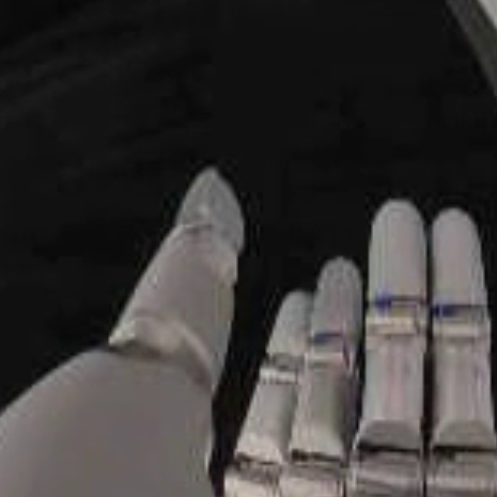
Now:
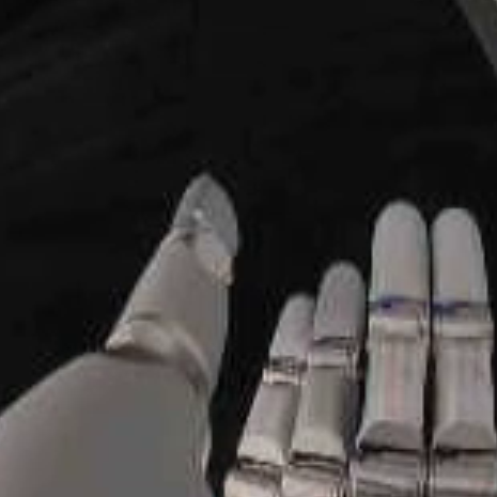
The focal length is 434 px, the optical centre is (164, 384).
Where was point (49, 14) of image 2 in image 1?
[66, 25]
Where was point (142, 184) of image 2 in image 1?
[157, 197]
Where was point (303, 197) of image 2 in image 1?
[313, 216]
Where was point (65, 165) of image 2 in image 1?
[81, 175]
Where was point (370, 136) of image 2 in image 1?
[379, 159]
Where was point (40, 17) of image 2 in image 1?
[56, 27]
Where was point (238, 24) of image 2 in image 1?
[253, 43]
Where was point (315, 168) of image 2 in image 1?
[326, 188]
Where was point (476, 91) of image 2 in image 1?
[483, 118]
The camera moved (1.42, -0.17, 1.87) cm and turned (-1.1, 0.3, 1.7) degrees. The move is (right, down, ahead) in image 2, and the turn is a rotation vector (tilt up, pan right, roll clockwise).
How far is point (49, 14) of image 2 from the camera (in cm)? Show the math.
In image 1: (66, 25)
Lens distortion: too large to triangulate
Depth by eye ≈ 113.5 cm
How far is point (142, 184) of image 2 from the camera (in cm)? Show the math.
In image 1: (157, 197)
Lens distortion: too large to triangulate
Depth by eye ≈ 78.8 cm
